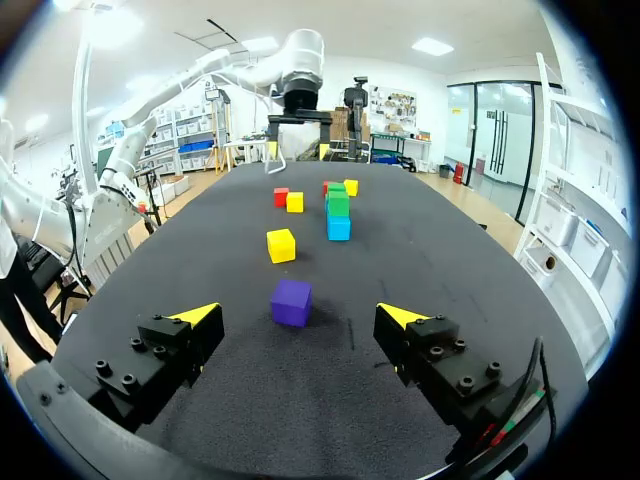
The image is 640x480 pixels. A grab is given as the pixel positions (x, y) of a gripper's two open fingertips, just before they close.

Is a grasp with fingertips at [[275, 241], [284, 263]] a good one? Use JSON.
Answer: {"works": true}

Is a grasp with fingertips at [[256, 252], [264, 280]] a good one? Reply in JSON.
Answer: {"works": false, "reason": "misses"}

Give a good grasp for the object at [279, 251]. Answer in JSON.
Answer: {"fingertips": [[261, 254], [300, 248]]}

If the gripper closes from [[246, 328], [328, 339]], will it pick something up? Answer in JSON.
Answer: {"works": false, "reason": "misses"}

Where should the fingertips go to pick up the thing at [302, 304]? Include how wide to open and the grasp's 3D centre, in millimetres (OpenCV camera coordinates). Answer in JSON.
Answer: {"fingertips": [[267, 304], [320, 314]], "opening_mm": 52, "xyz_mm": [-12, 72, 188]}

